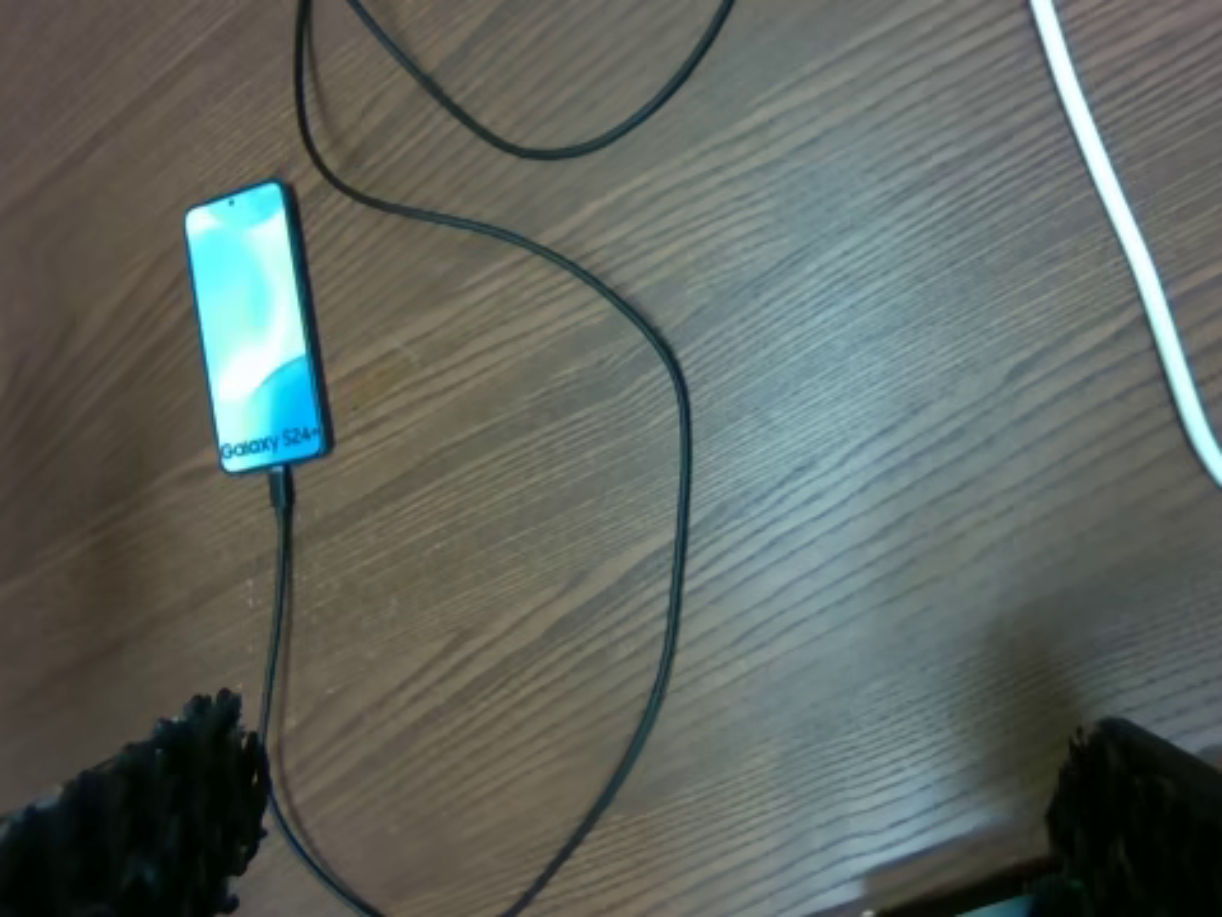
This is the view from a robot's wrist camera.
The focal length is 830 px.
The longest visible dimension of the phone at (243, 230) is 156 millimeters.
